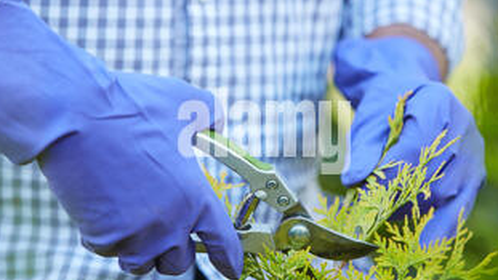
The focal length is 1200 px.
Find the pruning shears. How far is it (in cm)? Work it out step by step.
Position in the image: (279, 200)
Endpoints: (194, 138), (349, 260)
Size in the image = sqrt((349 - 194)^2 + (260 - 138)^2) = 197 px
Physical size: about 14.2 cm
Distance from the camera = focal length * physical size / size in the image = 1200 * 14.2 / 197 = 86.5 cm
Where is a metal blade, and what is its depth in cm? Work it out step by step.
Position in the image: (319, 240)
Endpoints: (277, 229), (372, 252)
Size in the image = sqrt((372 - 277)^2 + (252 - 229)^2) = 98 px
Physical size: about 7.0 cm
Distance from the camera = focal length * physical size / size in the image = 1200 * 7.0 / 98 = 85.7 cm
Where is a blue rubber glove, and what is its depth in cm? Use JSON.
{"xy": [92, 140], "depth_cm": 82.0}
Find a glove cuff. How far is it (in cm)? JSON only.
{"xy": [18, 84], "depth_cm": 80.8}
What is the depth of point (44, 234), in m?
1.034
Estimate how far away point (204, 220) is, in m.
0.848
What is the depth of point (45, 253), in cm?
103.0
